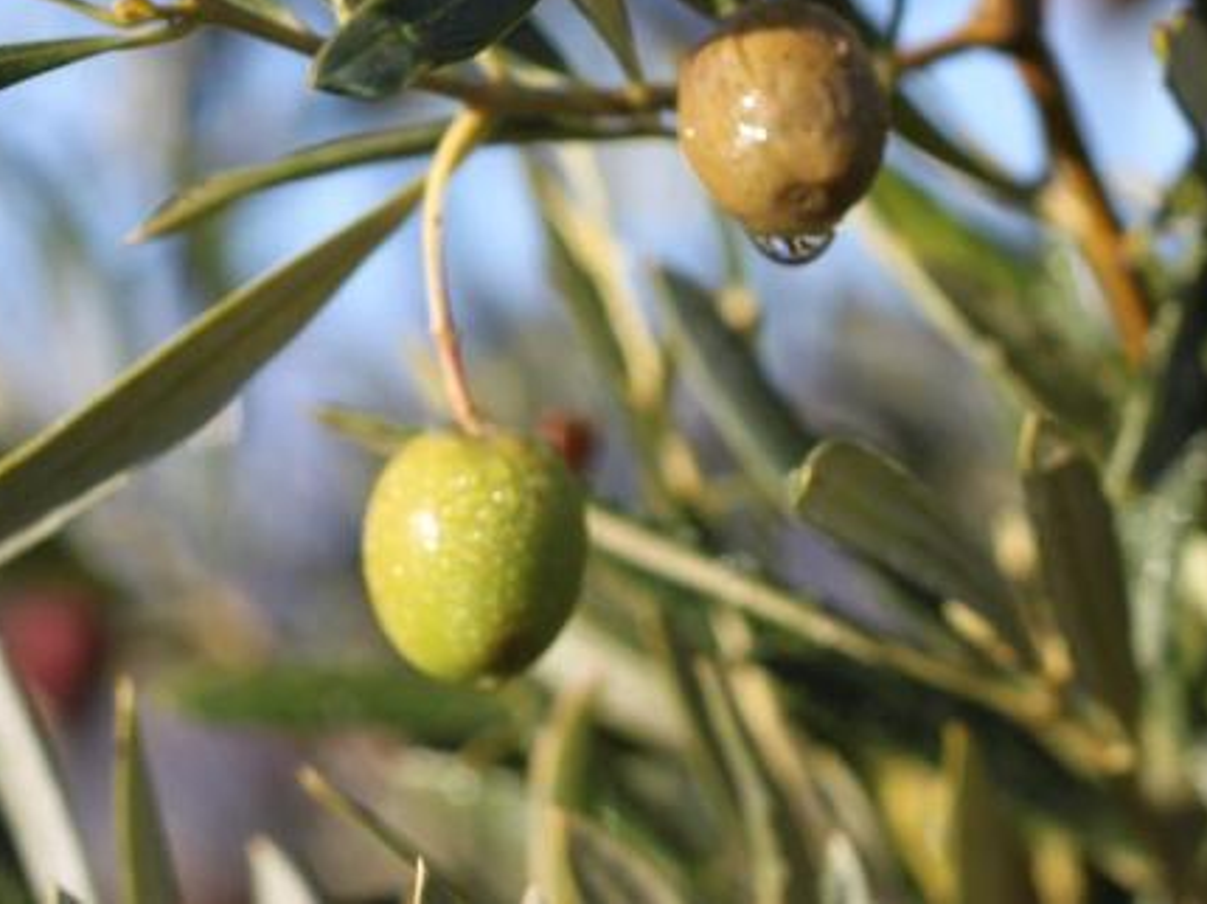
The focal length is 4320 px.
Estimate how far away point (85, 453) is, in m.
0.30
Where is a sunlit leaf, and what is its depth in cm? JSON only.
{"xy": [127, 419], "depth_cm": 30.1}
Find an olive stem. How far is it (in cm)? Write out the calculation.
Pixel: (442, 279)
Edge pixels: (456, 113), (458, 428)
Span in the image = sqrt((458 - 456)^2 + (428 - 113)^2) = 315 px
Physical span ≈ 2.2 cm
Distance from the camera = focal length * physical span / span in the image = 4320 * 2.2 / 315 = 30.2 cm
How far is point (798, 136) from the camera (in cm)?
28.7
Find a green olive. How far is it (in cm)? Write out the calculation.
Pixel: (475, 551)
Edge pixels: (461, 680), (487, 433)
Span in the image = sqrt((487 - 461)^2 + (680 - 433)^2) = 248 px
Physical span ≈ 1.8 cm
Distance from the camera = focal length * physical span / span in the image = 4320 * 1.8 / 248 = 31.4 cm
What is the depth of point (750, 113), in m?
0.29
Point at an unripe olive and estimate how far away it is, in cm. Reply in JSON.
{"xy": [781, 119], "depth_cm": 28.8}
